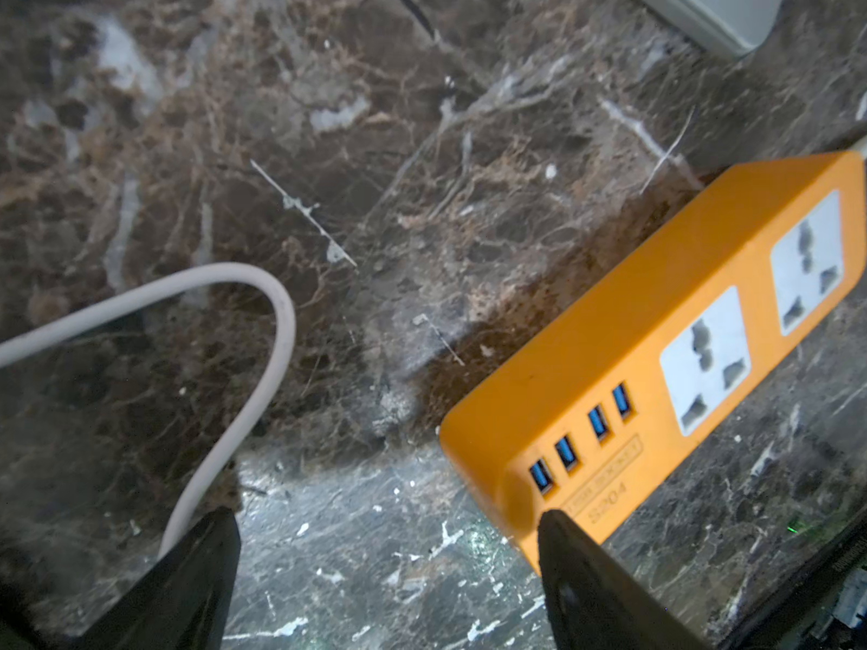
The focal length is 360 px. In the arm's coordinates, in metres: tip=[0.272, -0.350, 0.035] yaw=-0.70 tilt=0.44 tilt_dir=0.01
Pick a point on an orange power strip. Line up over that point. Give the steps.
Orange power strip: at (574, 429)
Where the gripper would land: (360, 481)
Offset right in the picture ≈ 0.052 m
Offset up in the picture ≈ 0.023 m
Picture right, in the arm's axes = (cos(yaw), sin(yaw)) = (cos(-0.70), sin(-0.70)) = (0.765, -0.644)
Picture up, in the arm's axes = (-sin(yaw), cos(yaw)) = (0.644, 0.765)
Move = offset right * picture right + offset up * picture up = 0.052 * (0.765, -0.644) + 0.023 * (0.644, 0.765) = (0.055, -0.016) m
Target = tip + move = (0.272, -0.350) + (0.055, -0.016) = (0.327, -0.366) m
Distance to move = sqrt(0.055^2 + (-0.016)^2) = 0.057 m
Already lined up (within 0.02 m)? 0.057 >= 0.02, so no
